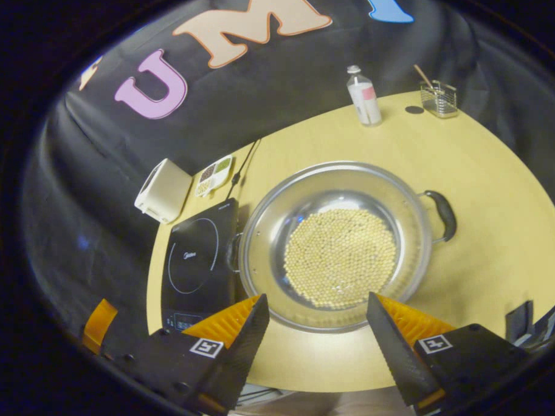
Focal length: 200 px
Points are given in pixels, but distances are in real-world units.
Straight-line distance, point (225, 90) to point (256, 271): 552 millimetres.
Measured in 3D, the distance from point (203, 229) to point (151, 186) is 331 millimetres.
From the lens, point (397, 243) is about 234 millimetres away.
Point (256, 208) lies at a distance from point (327, 336) of about 265 millimetres.
The camera is separated from point (225, 90) by 471 millimetres.
